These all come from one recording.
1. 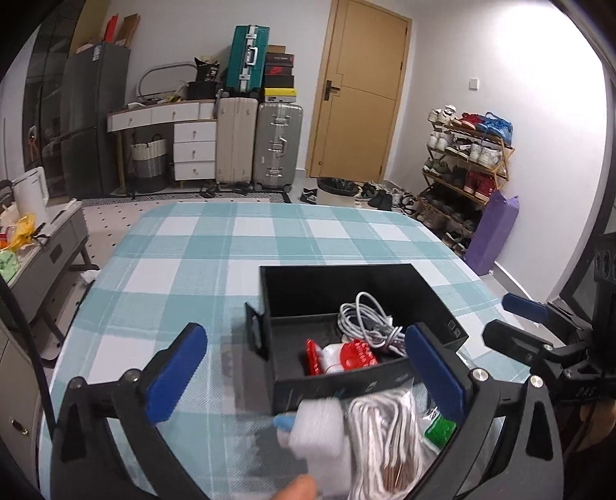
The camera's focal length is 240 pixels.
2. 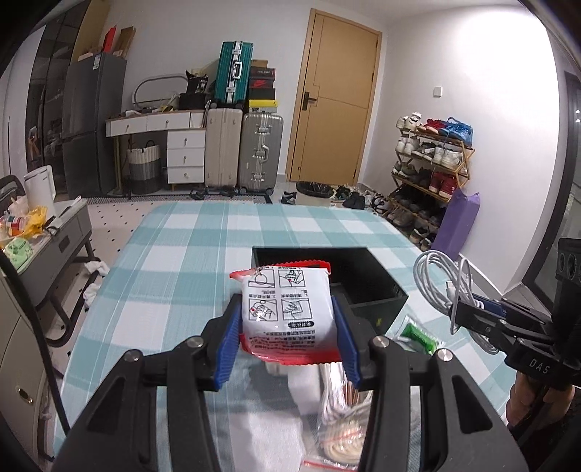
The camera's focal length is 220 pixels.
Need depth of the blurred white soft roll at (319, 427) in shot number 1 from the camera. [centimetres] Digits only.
10
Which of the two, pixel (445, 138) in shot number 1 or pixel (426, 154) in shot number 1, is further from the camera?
pixel (426, 154) in shot number 1
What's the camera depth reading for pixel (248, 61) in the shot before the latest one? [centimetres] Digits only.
127
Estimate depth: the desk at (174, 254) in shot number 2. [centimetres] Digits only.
36
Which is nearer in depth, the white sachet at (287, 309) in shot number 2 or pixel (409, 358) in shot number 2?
pixel (409, 358) in shot number 2
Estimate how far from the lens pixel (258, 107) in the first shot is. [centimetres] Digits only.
152
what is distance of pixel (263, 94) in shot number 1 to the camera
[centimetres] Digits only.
152
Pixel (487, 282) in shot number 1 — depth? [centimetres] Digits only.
120
